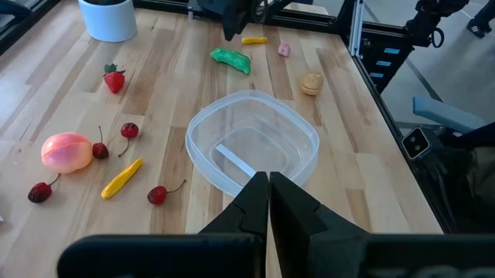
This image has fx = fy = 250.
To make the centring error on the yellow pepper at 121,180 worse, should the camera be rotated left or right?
right
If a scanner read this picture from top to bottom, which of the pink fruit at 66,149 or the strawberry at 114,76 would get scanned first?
the strawberry
